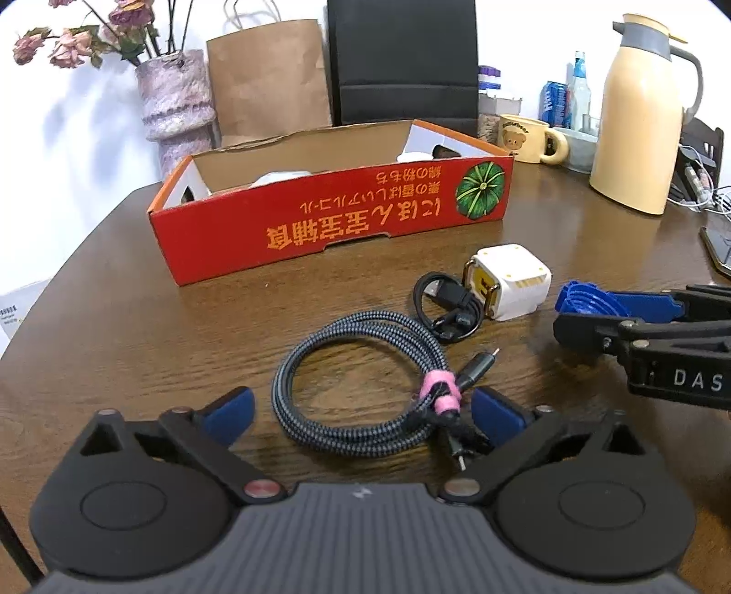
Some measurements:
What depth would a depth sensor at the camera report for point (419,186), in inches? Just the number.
10.9
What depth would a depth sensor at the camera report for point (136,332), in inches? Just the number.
8.6
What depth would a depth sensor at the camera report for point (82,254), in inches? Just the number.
13.5
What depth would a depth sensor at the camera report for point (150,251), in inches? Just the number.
12.6
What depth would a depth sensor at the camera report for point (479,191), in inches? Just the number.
11.7
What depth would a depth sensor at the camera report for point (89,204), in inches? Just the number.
22.6
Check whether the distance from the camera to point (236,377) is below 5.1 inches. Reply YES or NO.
NO.
